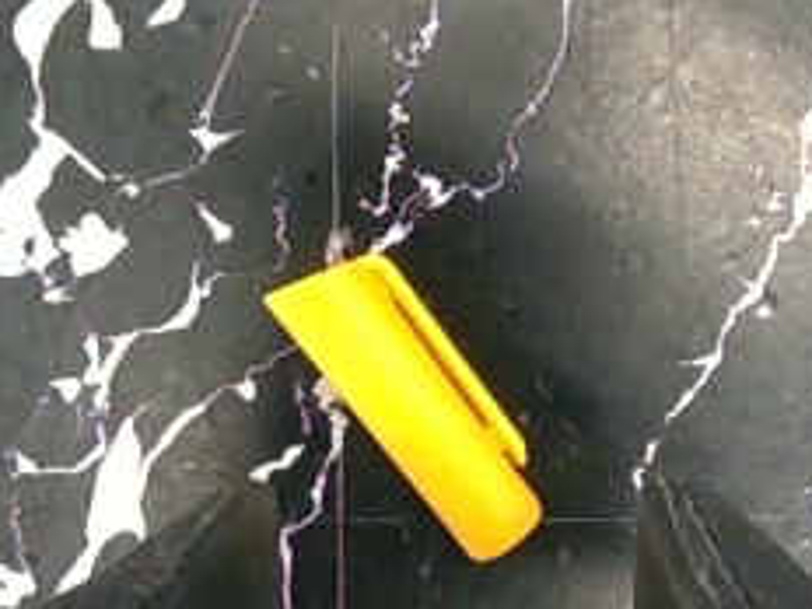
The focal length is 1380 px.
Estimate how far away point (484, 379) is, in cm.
17.4
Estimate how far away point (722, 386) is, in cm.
17.5
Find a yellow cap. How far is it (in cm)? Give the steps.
Location: (365, 330)
Edges: (321, 275), (526, 532)
Apparent size = √((526 − 321)² + (532 − 275)²) = 329 px
Real size ≈ 4.0 cm
Distance from the camera = focal length × real size ÷ apparent size = 1380 × 4.0 ÷ 329 = 16.8 cm
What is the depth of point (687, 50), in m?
0.17
